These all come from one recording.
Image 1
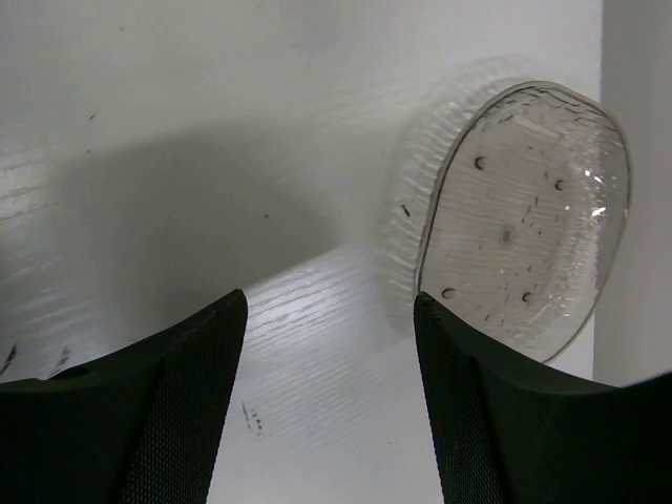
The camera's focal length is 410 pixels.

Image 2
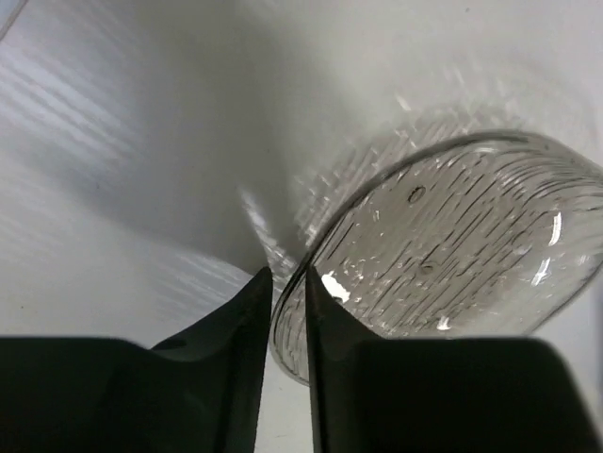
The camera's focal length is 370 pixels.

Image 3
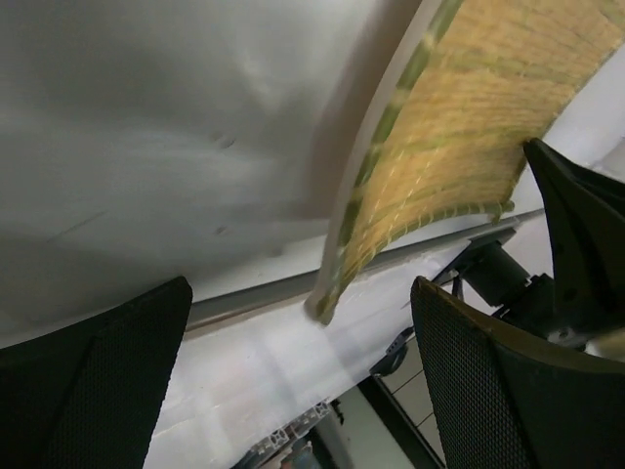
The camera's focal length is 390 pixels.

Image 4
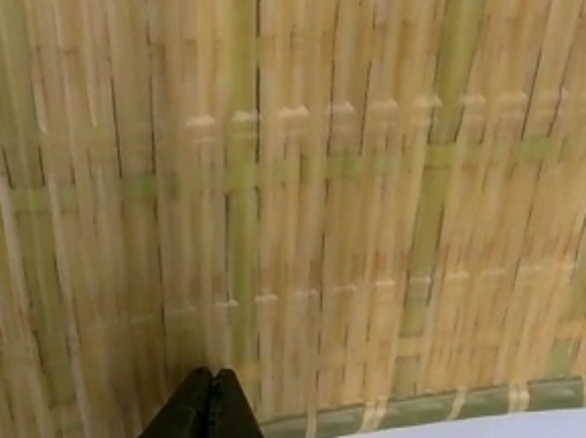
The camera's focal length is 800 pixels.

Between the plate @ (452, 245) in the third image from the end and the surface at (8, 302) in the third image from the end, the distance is 17 cm.
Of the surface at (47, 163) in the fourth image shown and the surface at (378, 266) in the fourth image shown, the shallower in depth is the surface at (47, 163) in the fourth image shown.
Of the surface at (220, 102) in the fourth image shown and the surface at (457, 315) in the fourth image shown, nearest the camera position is the surface at (220, 102) in the fourth image shown.
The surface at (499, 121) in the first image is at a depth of 19 cm.
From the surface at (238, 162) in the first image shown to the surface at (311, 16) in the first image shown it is 6 cm.
